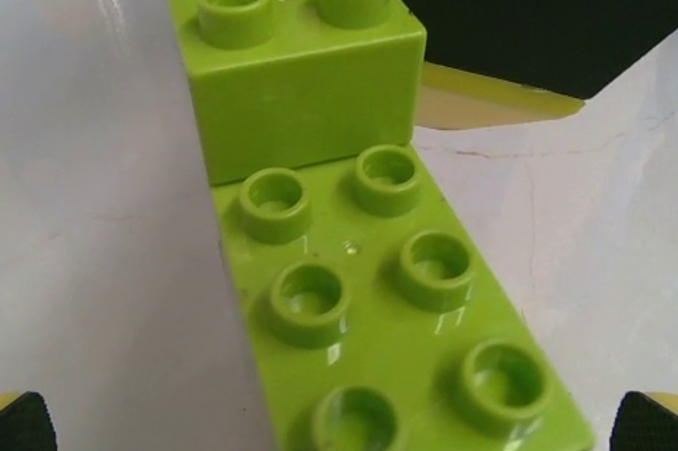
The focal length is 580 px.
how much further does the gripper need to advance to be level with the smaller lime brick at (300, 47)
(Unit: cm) For the fingertips to be even with the smaller lime brick at (300, 47), the arm must advance 1.2 cm.
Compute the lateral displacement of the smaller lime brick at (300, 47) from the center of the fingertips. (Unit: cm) Lining my fingers up with the smaller lime brick at (300, 47) takes a sideways move of 0.5 cm to the left.
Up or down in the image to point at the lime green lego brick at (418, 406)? The gripper, to aim squarely at the lime green lego brick at (418, 406), must move in the image up.
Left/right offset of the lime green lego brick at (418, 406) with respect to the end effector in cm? The lateral offset of the lime green lego brick at (418, 406) from the gripper fingertips is 1.0 cm to the right.
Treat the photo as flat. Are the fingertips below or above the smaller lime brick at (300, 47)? In the photo, the fingertips are below the smaller lime brick at (300, 47).
